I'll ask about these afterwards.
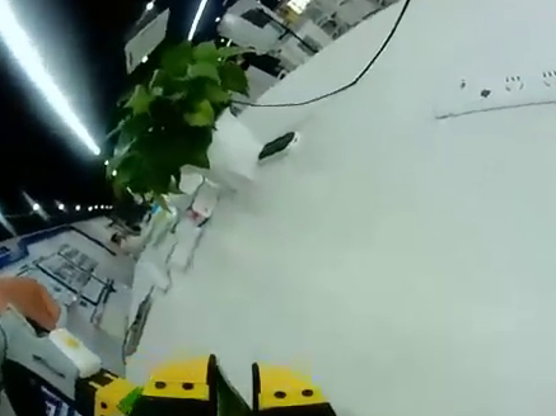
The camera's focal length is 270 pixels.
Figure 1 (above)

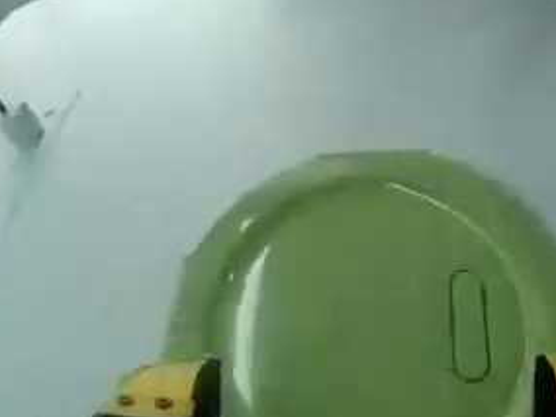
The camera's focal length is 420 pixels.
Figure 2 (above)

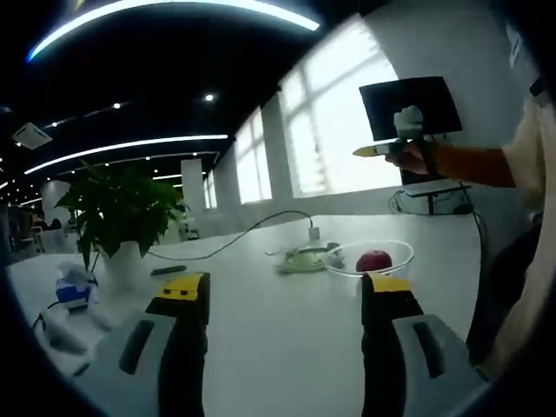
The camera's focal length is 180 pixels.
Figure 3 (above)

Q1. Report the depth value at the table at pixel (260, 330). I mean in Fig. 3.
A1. about 211mm

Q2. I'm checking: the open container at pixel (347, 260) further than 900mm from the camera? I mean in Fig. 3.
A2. nope

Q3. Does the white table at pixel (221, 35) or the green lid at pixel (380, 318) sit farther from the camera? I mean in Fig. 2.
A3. the white table

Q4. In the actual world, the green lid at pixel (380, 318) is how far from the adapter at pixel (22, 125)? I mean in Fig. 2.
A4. about 432mm

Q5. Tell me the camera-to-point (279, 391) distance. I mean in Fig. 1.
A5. about 75mm

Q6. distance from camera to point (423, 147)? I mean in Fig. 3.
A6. about 304mm

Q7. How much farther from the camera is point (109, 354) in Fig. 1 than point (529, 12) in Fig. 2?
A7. 1589mm

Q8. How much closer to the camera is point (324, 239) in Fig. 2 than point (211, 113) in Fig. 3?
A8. 2976mm

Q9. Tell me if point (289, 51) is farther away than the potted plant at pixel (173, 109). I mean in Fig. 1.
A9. yep

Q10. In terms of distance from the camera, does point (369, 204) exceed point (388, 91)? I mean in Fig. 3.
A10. yep

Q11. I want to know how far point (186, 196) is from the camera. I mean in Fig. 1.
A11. about 659mm

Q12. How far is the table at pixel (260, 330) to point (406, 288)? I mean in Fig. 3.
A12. about 218mm

